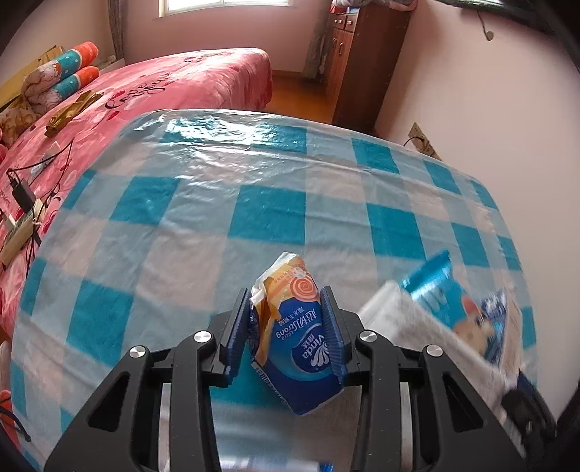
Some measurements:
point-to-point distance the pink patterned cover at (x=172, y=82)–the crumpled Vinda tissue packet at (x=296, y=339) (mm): 865
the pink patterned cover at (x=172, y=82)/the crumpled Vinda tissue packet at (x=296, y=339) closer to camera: crumpled Vinda tissue packet
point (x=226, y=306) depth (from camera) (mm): 131
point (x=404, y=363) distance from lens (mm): 64
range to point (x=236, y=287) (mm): 139
